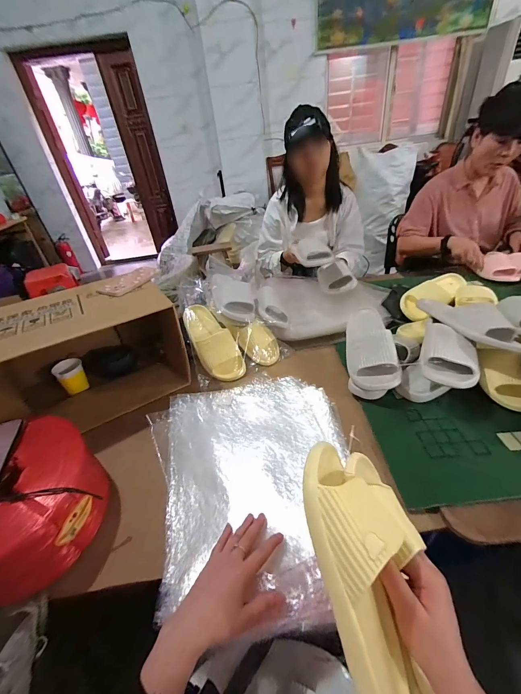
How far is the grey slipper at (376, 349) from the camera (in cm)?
73.4
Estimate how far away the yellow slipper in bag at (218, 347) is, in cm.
83.1
